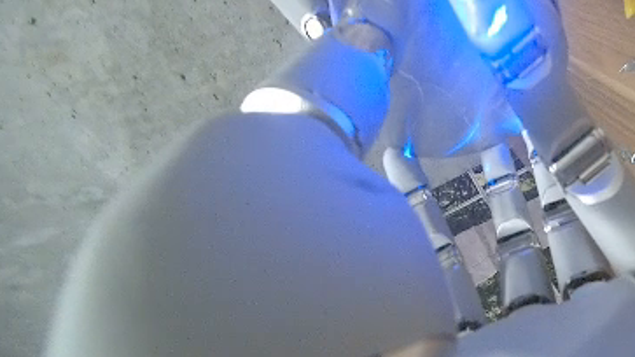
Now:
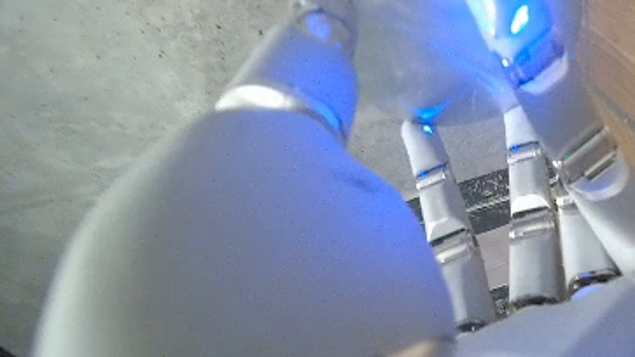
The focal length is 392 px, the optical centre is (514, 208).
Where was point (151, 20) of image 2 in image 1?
[57, 80]
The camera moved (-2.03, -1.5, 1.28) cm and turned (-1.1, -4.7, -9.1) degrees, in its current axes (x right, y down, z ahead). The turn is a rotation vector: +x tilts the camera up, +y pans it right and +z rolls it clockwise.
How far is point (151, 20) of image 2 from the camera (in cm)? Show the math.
In image 1: (57, 80)
Lens distortion: small, but non-square pixels can throw off triangulation
Depth by eye ≈ 71.0 cm
